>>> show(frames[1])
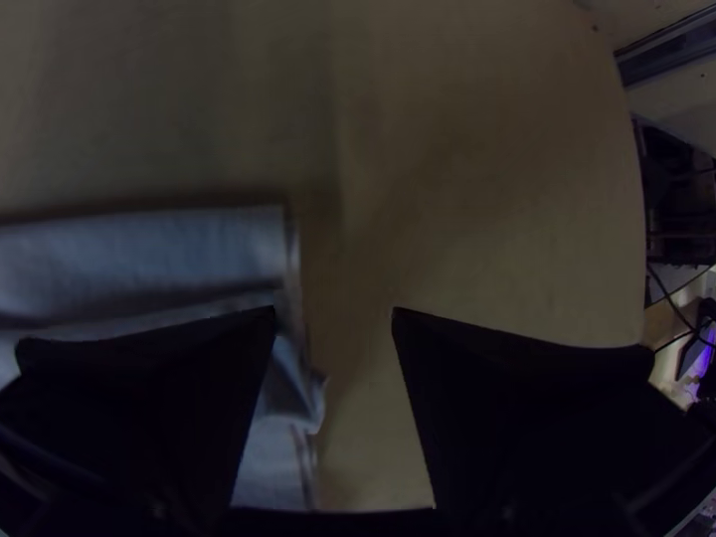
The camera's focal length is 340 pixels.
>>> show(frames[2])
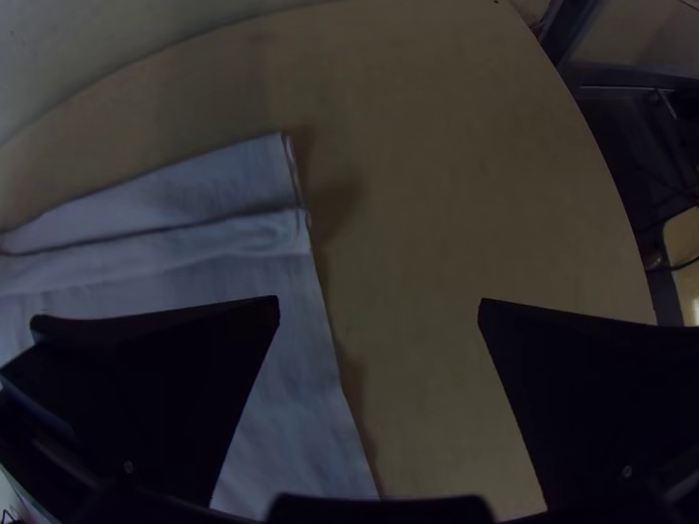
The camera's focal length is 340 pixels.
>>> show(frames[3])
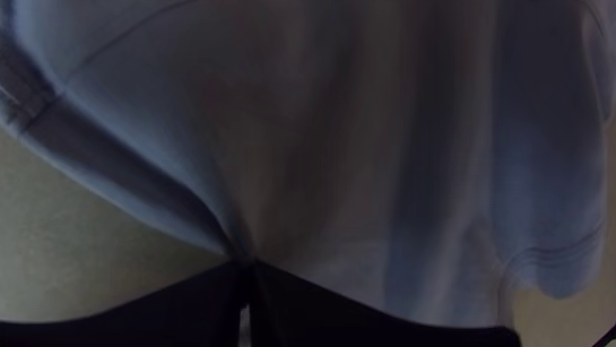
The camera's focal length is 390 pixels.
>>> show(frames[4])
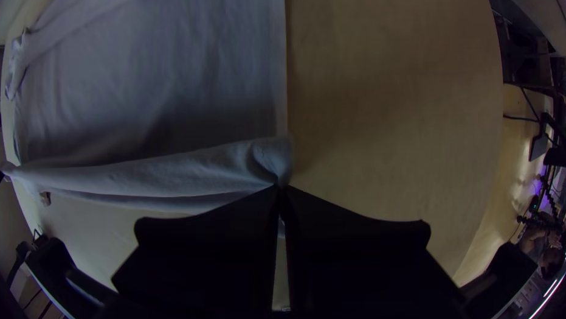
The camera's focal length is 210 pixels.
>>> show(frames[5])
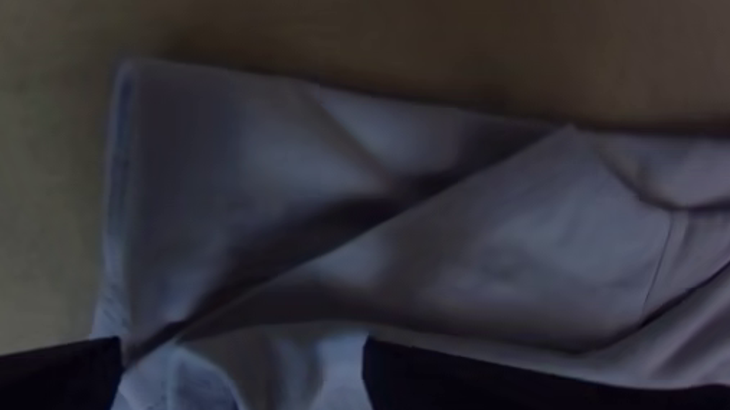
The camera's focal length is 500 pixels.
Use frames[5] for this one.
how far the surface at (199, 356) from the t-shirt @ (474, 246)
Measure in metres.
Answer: 0.090
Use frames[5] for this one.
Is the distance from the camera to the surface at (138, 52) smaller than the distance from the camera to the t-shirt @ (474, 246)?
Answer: Yes
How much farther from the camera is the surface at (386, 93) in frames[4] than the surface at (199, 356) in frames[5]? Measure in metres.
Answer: 0.033
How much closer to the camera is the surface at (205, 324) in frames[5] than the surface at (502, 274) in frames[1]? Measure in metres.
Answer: 0.049
